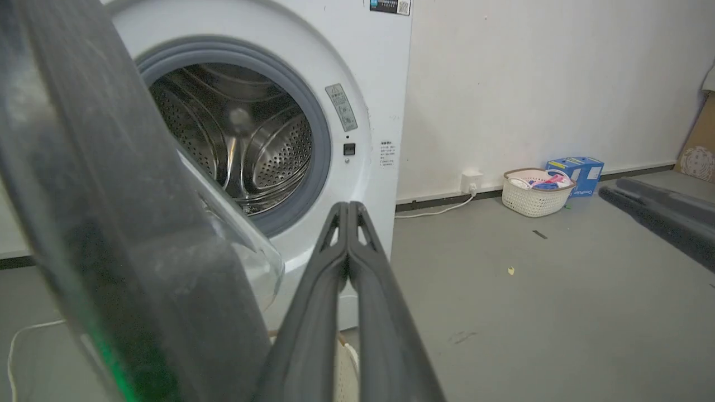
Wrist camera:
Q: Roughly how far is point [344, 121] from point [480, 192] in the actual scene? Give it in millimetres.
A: 1093 mm.
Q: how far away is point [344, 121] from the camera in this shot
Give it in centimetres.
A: 47.1 cm.
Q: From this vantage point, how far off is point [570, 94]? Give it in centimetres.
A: 124.6 cm.
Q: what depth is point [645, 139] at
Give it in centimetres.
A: 152.8 cm.
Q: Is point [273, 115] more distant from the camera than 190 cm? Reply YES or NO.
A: NO.
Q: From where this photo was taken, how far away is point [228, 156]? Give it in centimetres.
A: 78.9 cm.
